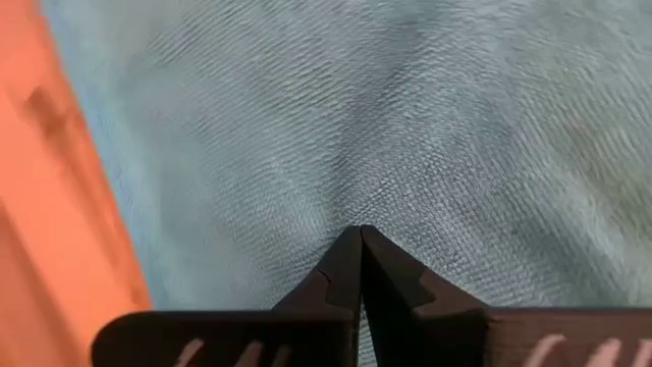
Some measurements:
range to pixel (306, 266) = 0.104 m
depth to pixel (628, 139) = 0.082 m
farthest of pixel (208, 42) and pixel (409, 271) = Pixel (208, 42)
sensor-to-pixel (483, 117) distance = 0.091 m
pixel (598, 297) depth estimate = 0.083 m
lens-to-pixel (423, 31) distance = 0.092 m
